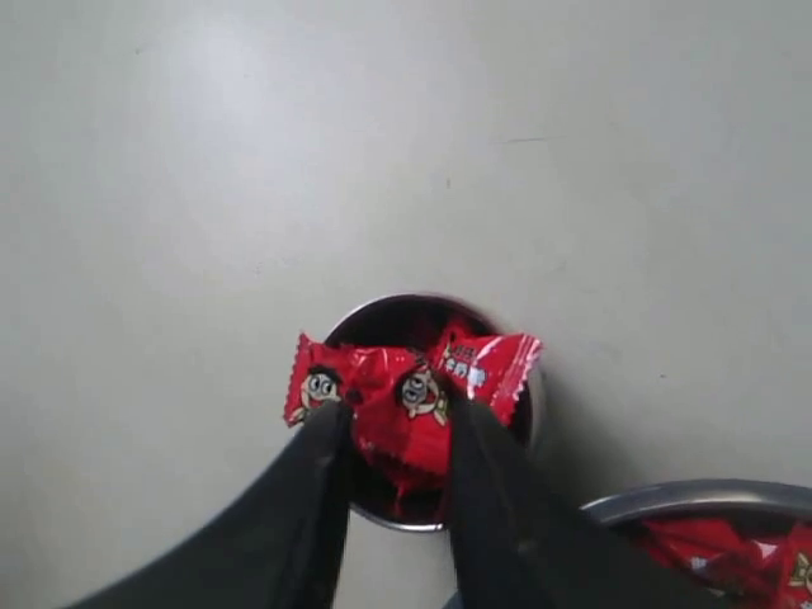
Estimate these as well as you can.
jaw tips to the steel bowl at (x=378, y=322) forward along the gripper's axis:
3.0in
